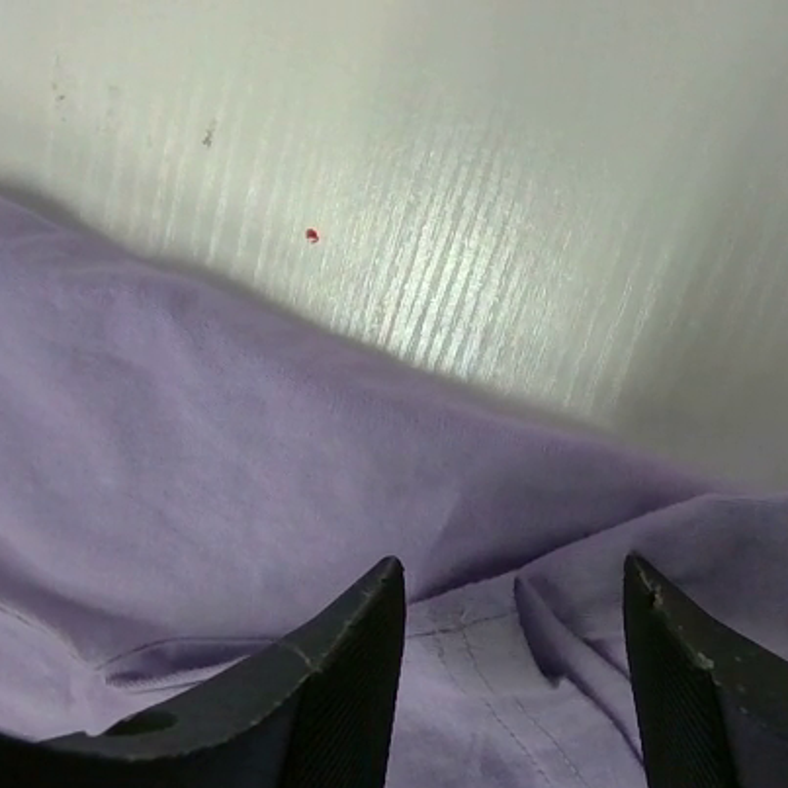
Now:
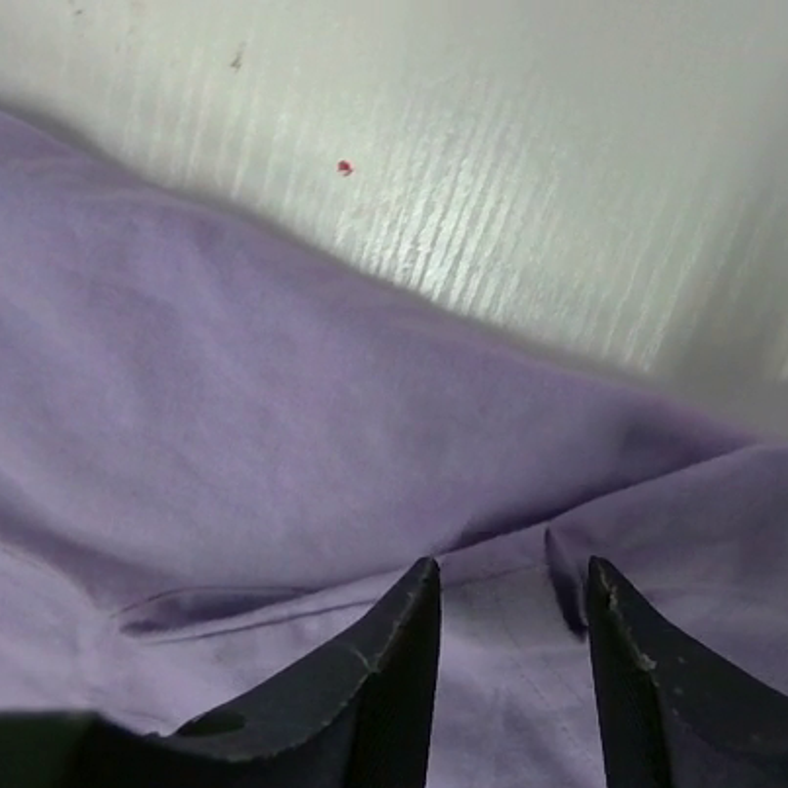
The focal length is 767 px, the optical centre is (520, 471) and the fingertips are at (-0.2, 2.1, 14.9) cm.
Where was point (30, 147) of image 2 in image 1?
[14, 226]
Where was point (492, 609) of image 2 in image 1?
[465, 655]
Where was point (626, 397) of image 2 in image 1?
[585, 446]
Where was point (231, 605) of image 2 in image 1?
[213, 654]
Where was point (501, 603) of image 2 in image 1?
[473, 650]
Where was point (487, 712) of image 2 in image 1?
[465, 757]
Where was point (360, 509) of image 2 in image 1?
[334, 560]
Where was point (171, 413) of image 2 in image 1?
[150, 472]
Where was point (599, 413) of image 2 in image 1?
[558, 462]
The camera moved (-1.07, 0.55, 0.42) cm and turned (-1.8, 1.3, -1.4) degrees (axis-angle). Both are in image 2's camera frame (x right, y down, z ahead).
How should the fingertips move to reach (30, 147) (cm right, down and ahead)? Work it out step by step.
Same point in image 1: (14, 226)
Lens distortion: small
With the camera's turn undone = (14, 226) rotated by (1.8, -1.3, 1.4) degrees = (-10, 182)
Parallax in x = -10 - 30 = -40 px
Pixels from centre = -10 - 520 = -530 px
Depth = (focal length * move right - pixels from centre * move ahead) / parallax = (767 * (-1.07) - (-530) * 0.42) / (-40) = (-820.69 - (-222.6)) / (-40) = -598.09 / (-40) = 15.0 cm
Right of the camera ≈ -9.8 cm
Down from the camera ≈ -6.4 cm
Offset = (right, down, depth) - fingertips = (-9.8, -6.4, 15.0) - (-0.2, 2.1, 14.9) = (-9.6, -8.5, 0.1) cm
Would closing now pinch that exact spot? no
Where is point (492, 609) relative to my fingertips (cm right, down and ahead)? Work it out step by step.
Same point in image 1: (465, 655)
Lens distortion: small
With the camera's turn undone = (465, 655) rotated by (1.8, -1.3, 1.4) degrees = (444, 628)
Parallax in x = 444 - 492 = -48 px
Pixels from centre = 444 - 520 = -76 px
Depth = (focal length * move right - pixels from centre * move ahead) / parallax = (767 * (-1.07) - (-76) * 0.42) / (-48) = (-820.69 - (-31.92)) / (-48) = -788.77 / (-48) = 16.4 cm
Right of the camera = (x - centre x) * depth / focal length = (492 - 520) * 16.4 / 767 = -0.6 cm
Down from the camera = (y - centre y) * depth / focal length = (609 - 471) * 16.4 / 767 = 3.0 cm
Offset = (right, down, depth) - fingertips = (-0.6, 3.0, 16.4) - (-0.2, 2.1, 14.9) = (-0.4, 0.9, 1.5) cm
Would closing now pinch that exact spot? maybe
